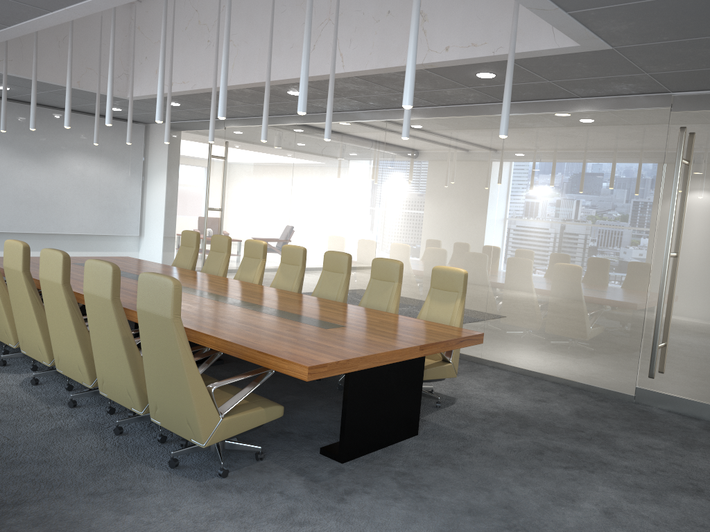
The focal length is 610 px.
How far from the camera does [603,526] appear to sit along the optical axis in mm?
4034

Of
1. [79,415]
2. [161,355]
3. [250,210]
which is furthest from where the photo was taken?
[250,210]

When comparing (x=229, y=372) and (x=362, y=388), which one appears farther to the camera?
(x=229, y=372)

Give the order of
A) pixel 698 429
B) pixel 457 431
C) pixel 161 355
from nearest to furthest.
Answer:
pixel 161 355 < pixel 457 431 < pixel 698 429

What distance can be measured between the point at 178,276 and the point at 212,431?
416 centimetres

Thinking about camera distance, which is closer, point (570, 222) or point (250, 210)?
point (570, 222)

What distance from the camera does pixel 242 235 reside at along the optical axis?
1168 cm

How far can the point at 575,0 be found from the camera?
4264mm

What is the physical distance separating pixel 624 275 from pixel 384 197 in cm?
371

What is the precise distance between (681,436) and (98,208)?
38.0ft

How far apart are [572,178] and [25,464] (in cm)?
640

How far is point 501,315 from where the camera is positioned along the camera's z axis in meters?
8.16

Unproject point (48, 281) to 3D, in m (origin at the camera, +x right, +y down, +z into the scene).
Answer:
(-2.55, 0.13, 5.11)

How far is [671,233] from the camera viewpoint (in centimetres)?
662

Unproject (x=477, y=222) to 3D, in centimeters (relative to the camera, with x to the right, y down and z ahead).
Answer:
(167, -59, 838)

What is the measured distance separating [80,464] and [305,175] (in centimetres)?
697

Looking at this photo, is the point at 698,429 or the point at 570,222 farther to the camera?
the point at 570,222

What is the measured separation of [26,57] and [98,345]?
623 cm

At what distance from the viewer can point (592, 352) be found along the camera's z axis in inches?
290

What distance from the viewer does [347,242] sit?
32.6 feet

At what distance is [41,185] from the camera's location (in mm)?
12206

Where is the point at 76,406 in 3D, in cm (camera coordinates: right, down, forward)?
(-246, 125, 544)

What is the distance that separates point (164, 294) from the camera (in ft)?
13.0
